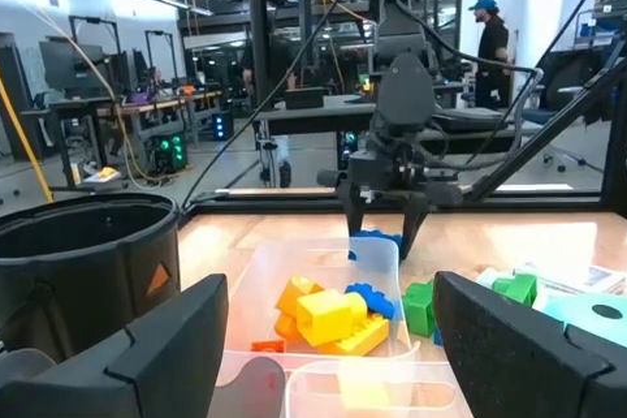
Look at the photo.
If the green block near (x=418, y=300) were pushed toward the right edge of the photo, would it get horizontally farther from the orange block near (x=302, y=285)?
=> yes
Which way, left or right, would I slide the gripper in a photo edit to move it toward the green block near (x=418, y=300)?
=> right
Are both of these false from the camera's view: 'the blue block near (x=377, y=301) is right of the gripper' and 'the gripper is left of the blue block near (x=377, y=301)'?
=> no
